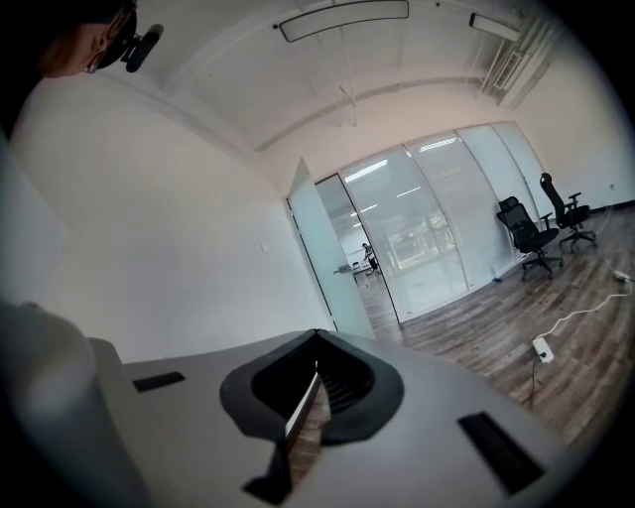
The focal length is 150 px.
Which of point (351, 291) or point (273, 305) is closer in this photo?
point (273, 305)

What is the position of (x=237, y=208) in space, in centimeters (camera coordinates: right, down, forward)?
(-70.3, -42.2, 121.2)

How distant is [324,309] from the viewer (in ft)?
6.985

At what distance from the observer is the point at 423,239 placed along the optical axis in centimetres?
177.5

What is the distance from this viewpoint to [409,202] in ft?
5.968

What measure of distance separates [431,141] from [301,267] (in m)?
2.802

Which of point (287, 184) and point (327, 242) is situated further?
point (287, 184)

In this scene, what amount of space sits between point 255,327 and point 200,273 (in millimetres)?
503

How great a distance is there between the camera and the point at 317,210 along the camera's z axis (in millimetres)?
1468

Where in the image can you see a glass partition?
[426, 229]

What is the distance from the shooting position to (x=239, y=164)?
58.14 inches

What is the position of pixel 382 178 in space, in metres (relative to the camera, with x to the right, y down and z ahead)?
(0.951, -1.128, 1.917)

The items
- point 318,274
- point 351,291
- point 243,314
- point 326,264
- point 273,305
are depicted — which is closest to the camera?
point 243,314

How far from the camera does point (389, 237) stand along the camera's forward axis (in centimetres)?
191.5

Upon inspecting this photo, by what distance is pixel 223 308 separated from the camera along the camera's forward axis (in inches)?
30.42

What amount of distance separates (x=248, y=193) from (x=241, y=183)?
0.139 meters

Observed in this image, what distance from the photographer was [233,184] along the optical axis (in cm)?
126.7

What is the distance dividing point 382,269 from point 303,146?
2349 millimetres
